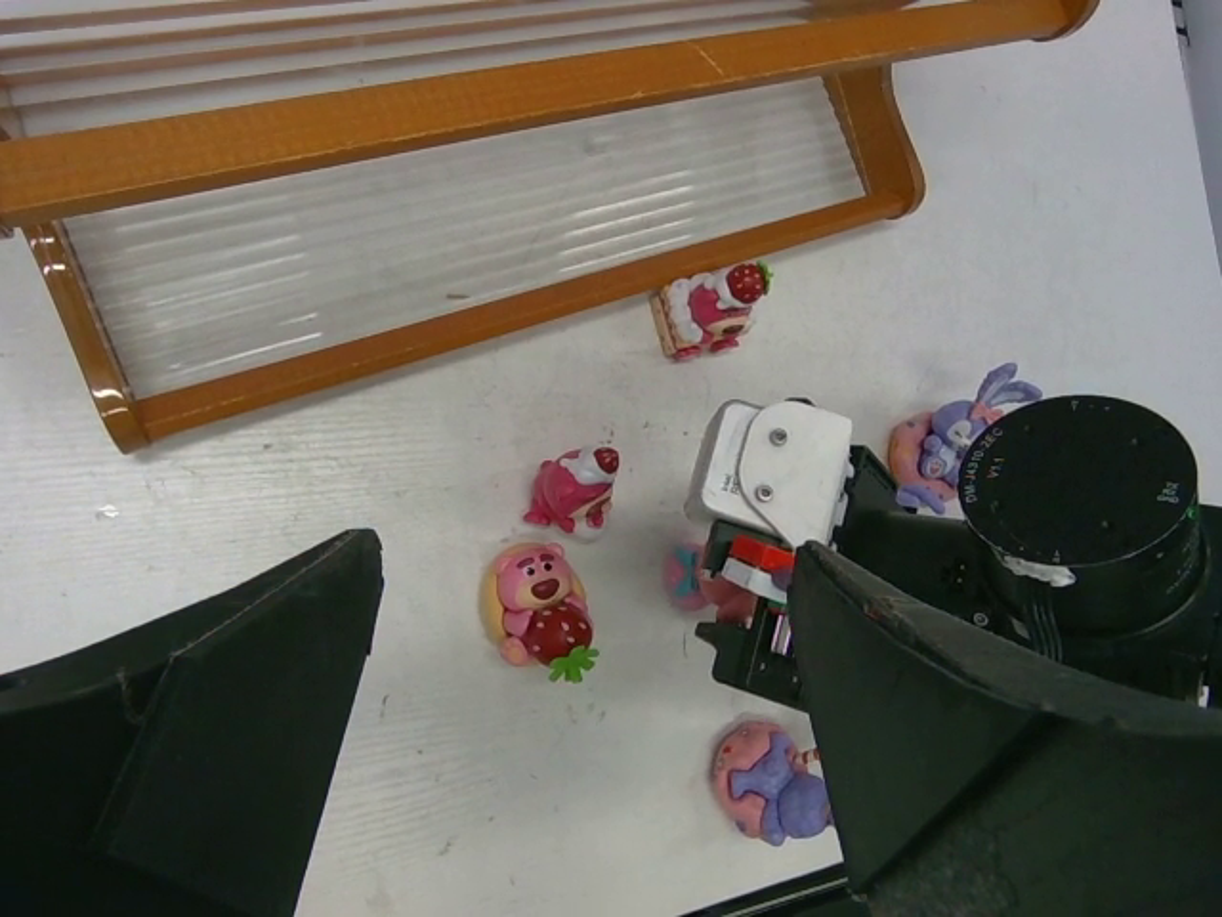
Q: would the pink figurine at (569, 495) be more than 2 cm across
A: Yes
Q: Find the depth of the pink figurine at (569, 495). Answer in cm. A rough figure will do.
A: 36 cm
